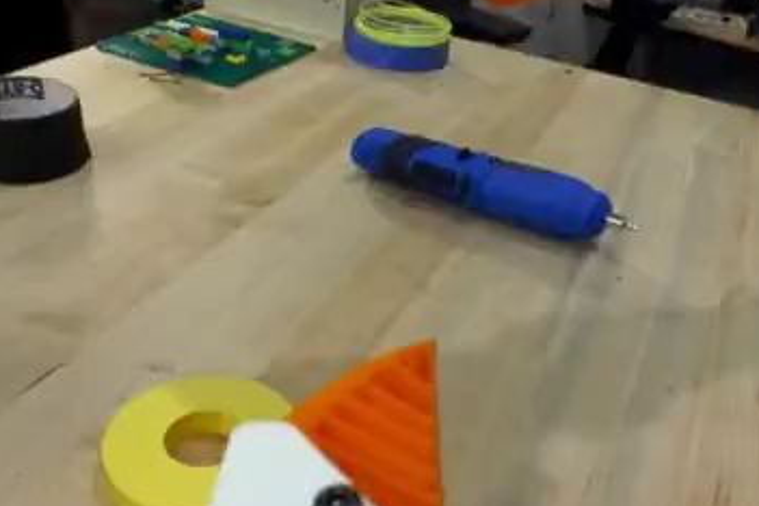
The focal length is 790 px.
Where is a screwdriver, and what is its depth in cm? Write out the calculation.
Location: (476, 180)
Edge pixels: (351, 144), (624, 226)
Apparent span = √((624 - 351)² + (226 - 144)²) = 285 px
True span ≈ 22.7 cm
Depth = focal length × true span / apparent span = 790 × 22.7 / 285 = 62.9 cm
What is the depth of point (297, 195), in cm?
60.0
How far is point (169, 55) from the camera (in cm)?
79.6
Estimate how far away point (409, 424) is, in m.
0.163
